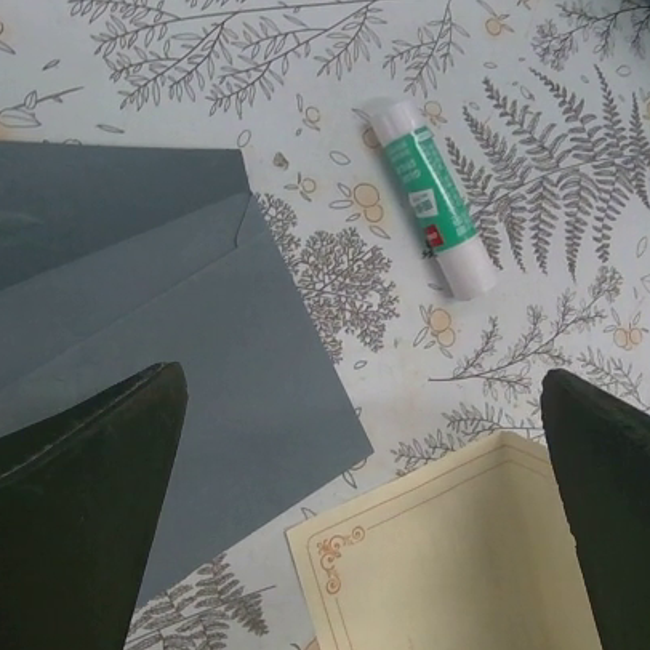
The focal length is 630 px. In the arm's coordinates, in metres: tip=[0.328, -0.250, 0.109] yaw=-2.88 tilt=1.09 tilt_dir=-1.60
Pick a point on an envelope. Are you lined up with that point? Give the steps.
Envelope: at (39, 269)
Going straight down, the gripper lands at: (249, 386)
Error right in the image ≈ -0.070 m
Error up in the image ≈ 0.035 m
Image right, in the arm's axes = (cos(yaw), sin(yaw)) = (cos(-2.88), sin(-2.88)) = (-0.966, -0.259)
Image up, in the arm's axes = (-sin(yaw), cos(yaw)) = (0.259, -0.966)
Move = error right × image right + error up × image up = -0.070 × (-0.966, -0.259) + 0.035 × (0.259, -0.966) = (0.077, -0.016) m
New position = tip + move = (0.328, -0.250) + (0.077, -0.016) = (0.405, -0.266) m
Length of the move = √(0.077² + (-0.016)²) = 0.079 m
Lined up (within 0.02 m)? 0.079 ≥ 0.02, so no
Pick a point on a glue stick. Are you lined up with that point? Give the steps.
Glue stick: at (399, 124)
Going straight down, the gripper lands at: (249, 386)
Error right in the image ≈ 0.049 m
Error up in the image ≈ 0.100 m
Image right, in the arm's axes = (cos(yaw), sin(yaw)) = (cos(-2.88), sin(-2.88)) = (-0.966, -0.259)
Image up, in the arm's axes = (-sin(yaw), cos(yaw)) = (0.259, -0.966)
Move = error right × image right + error up × image up = 0.049 × (-0.966, -0.259) + 0.100 × (0.259, -0.966) = (-0.021, -0.109) m
New position = tip + move = (0.328, -0.250) + (-0.021, -0.109) = (0.307, -0.359) m
Length of the move = √((-0.021)² + (-0.109)²) = 0.111 m
Lined up (within 0.02 m)? 0.111 ≥ 0.02, so no
